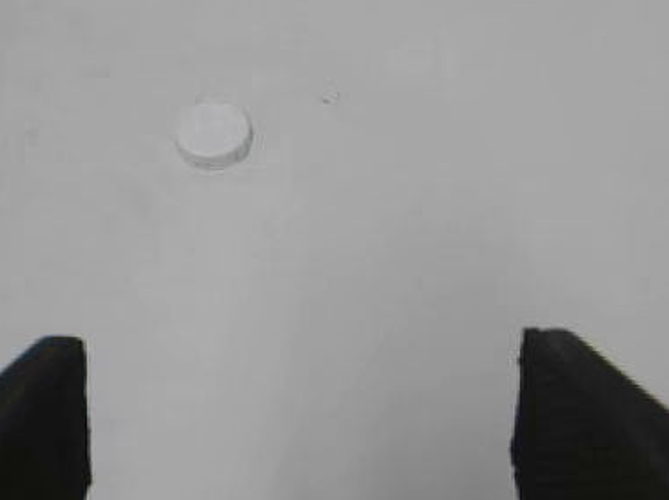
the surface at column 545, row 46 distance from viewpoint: 496 mm
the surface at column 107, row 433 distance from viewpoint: 363 mm
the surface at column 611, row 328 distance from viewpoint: 393 mm
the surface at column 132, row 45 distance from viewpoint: 498 mm
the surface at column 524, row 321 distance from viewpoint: 394 mm
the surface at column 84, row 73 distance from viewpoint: 485 mm
